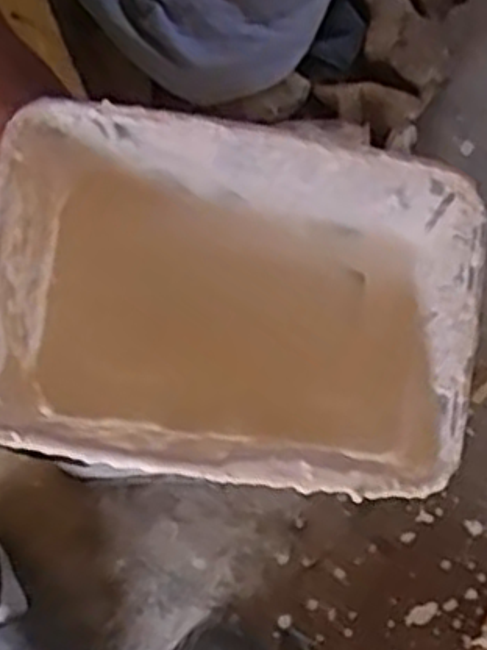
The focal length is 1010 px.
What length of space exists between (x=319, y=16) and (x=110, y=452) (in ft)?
3.043

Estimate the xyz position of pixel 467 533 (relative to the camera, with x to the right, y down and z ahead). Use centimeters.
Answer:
(26.0, 24.2, 113.4)

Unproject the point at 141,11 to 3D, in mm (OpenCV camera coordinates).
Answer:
(-112, -351, 1190)

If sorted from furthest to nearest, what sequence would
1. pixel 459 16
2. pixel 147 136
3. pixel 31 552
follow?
pixel 459 16 → pixel 31 552 → pixel 147 136

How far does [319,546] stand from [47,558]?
322mm

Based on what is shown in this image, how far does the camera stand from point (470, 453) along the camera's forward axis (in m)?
1.159

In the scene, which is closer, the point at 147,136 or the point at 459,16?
the point at 147,136

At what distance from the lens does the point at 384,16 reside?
1.280 meters

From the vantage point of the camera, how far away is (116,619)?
3.798ft

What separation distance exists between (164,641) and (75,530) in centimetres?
16.8

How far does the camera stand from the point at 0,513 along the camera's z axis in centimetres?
121.1

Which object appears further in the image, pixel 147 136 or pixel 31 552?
pixel 31 552

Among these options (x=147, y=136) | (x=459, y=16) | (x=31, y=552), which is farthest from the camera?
(x=459, y=16)

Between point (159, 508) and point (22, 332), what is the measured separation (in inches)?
32.41

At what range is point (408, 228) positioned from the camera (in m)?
0.403

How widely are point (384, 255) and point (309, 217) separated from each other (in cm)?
3.4

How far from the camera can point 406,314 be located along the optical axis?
0.405 metres

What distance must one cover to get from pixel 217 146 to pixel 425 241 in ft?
0.301

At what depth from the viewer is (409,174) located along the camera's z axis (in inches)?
14.63

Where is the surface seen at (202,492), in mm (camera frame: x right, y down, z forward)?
(-48, 198, 1183)

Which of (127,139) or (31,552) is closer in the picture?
(127,139)

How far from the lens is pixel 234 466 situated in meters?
0.349

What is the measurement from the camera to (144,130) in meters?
0.371
